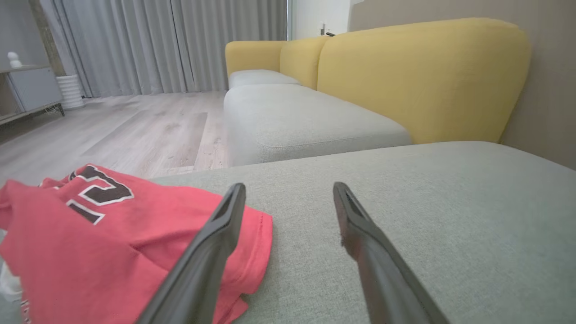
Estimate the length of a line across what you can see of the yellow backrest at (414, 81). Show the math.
Actual size ≈ 110.2 cm
Edges: (317, 84), (525, 79)
Apparent size = sqrt((525 - 317)^2 + (84 - 79)^2) = 208 px
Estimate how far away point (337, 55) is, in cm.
130.5
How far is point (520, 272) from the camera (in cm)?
21.0
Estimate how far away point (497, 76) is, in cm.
63.2
